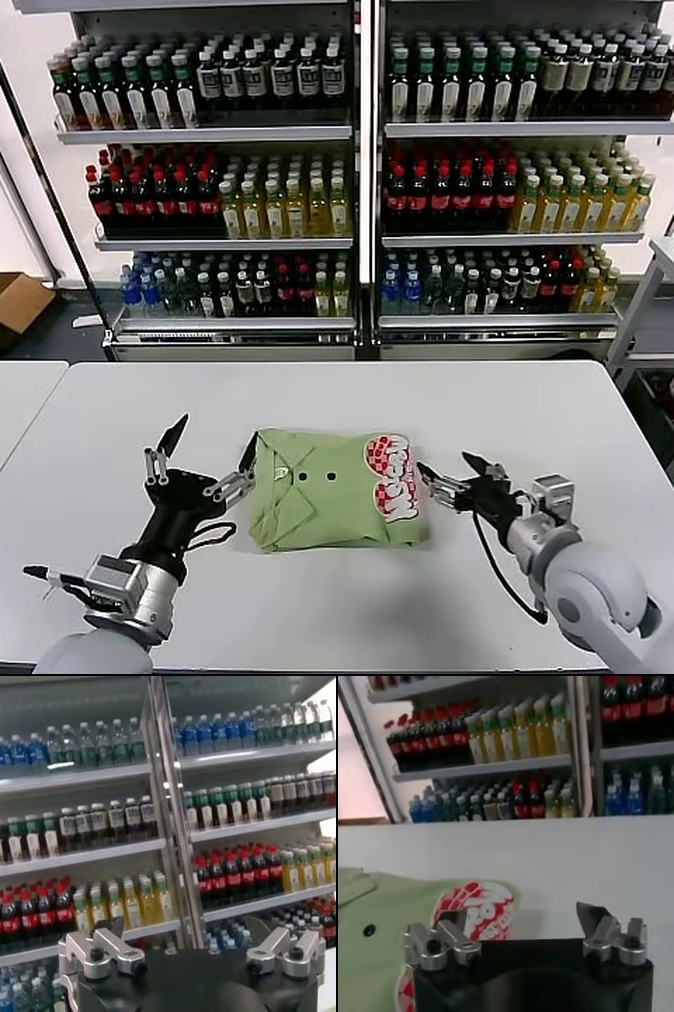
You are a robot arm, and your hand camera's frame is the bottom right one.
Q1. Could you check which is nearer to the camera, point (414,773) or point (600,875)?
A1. Point (600,875)

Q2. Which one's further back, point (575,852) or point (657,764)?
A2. Point (657,764)

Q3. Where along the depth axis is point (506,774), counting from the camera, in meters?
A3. Around 1.51 meters

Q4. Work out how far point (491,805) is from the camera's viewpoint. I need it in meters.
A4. Around 1.37 meters

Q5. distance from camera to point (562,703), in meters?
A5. Around 1.09 meters

